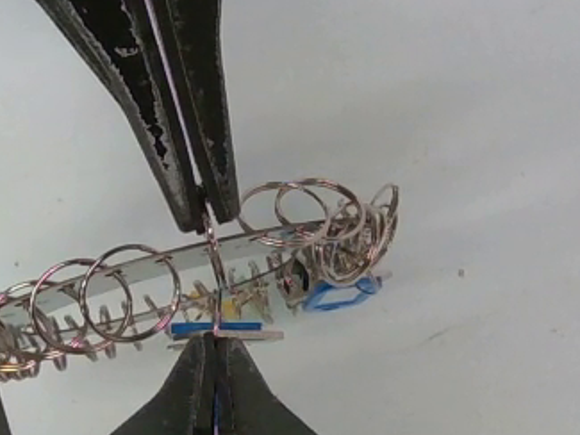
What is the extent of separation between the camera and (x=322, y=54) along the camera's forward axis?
1.343 ft

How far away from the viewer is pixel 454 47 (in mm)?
423

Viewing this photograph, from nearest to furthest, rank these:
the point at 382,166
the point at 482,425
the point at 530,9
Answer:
the point at 482,425 < the point at 382,166 < the point at 530,9

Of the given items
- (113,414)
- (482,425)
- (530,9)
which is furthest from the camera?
(530,9)

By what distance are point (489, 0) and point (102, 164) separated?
24.7 centimetres

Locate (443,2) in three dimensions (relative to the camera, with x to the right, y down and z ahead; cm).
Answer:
(8.9, -12.5, 42.9)

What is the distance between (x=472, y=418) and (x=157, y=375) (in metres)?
0.166

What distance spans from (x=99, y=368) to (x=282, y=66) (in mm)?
195

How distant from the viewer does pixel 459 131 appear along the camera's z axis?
41.0 cm

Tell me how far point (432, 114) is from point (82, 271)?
214 millimetres

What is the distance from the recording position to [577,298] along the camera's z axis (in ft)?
1.297

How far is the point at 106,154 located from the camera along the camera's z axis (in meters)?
0.372

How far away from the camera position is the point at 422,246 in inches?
15.30

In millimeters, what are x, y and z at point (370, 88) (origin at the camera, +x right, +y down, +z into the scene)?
(45, -73, 409)

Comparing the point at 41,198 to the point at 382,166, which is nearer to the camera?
the point at 41,198

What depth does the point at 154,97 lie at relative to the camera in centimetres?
13.3

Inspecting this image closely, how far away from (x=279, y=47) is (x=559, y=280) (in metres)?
0.203

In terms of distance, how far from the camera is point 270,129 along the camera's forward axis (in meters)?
0.391

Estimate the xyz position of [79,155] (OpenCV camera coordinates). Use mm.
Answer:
(-113, -33, 370)

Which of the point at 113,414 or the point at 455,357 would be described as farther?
the point at 455,357

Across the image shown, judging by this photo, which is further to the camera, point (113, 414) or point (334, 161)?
point (334, 161)

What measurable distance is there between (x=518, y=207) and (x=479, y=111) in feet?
0.195

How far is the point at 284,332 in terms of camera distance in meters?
0.362
